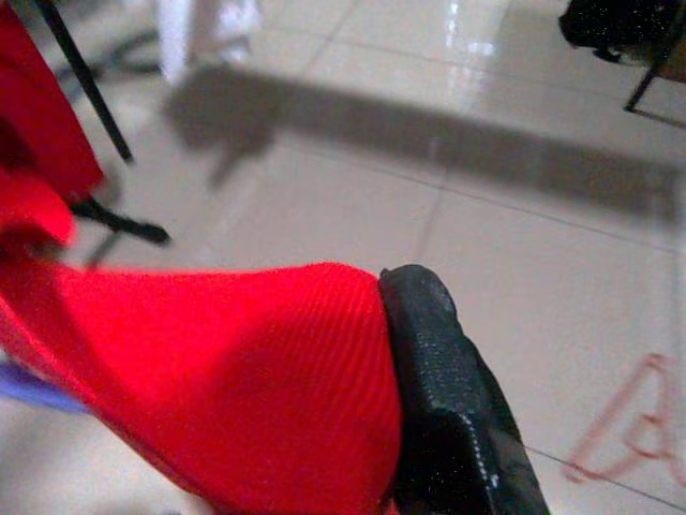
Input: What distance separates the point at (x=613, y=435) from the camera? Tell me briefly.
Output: Relative to the camera, the point at (x=613, y=435) sits at a depth of 29.9 in.
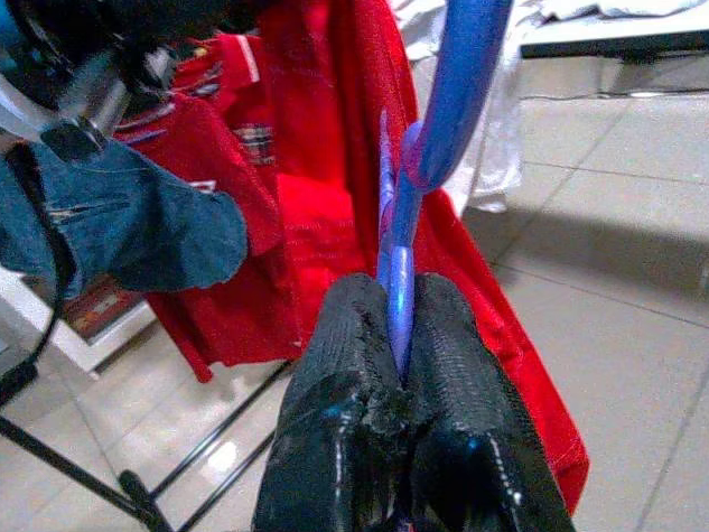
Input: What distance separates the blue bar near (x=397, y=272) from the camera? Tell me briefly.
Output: Relative to the camera, the blue bar near (x=397, y=272) sits at a depth of 3.2 in.
